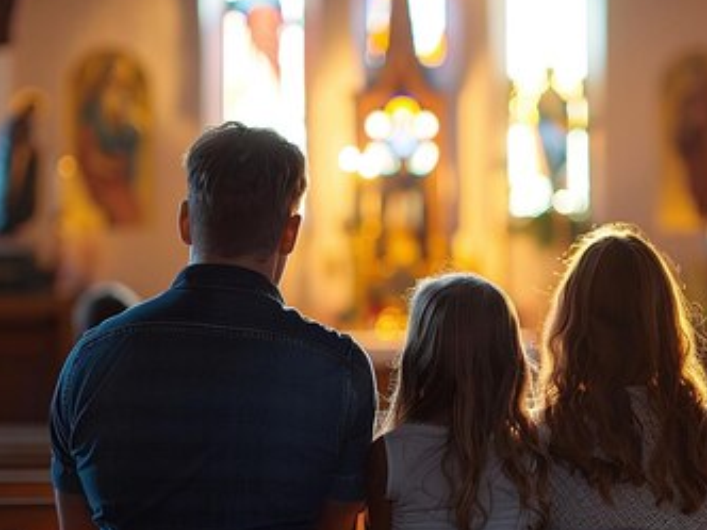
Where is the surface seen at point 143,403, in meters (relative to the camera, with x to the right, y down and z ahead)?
(-0.35, 0.23, 3.25)

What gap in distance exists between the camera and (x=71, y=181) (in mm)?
15902

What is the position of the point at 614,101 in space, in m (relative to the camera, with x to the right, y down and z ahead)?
(2.11, -1.33, 15.76)

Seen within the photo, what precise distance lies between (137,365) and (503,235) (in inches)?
507

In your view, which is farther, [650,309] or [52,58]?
[52,58]

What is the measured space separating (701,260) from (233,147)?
12.5 meters

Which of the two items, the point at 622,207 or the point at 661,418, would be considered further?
the point at 622,207

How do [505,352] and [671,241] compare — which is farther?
[671,241]

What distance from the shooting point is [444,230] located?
640 inches

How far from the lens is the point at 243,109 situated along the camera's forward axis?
1675 cm

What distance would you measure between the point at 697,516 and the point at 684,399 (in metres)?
0.21

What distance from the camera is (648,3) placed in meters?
15.9

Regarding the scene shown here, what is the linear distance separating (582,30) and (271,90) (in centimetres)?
270

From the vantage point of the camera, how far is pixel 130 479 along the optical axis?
3.26 m

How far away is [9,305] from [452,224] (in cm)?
392

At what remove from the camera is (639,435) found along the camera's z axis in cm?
336

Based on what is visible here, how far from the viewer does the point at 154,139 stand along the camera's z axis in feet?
52.6

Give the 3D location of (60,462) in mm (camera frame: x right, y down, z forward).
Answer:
(-507, 343, 3396)

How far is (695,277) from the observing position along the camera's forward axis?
49.8ft

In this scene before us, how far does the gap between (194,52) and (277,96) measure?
940 millimetres

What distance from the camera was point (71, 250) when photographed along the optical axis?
49.0 ft
